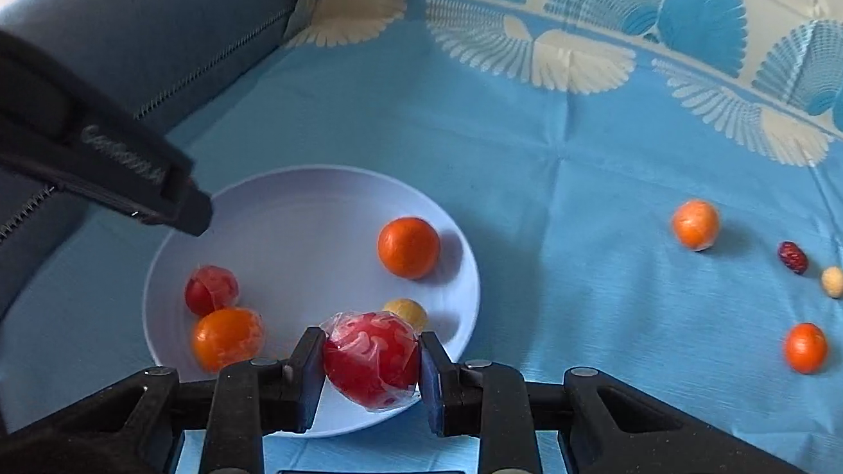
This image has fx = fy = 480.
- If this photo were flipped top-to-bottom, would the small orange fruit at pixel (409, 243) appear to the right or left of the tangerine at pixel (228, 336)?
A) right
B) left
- A) right
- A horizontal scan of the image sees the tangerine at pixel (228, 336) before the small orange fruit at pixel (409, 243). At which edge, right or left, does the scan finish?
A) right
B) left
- A) right
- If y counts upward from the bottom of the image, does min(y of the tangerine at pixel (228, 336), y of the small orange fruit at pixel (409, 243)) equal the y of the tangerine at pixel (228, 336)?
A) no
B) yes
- B) yes
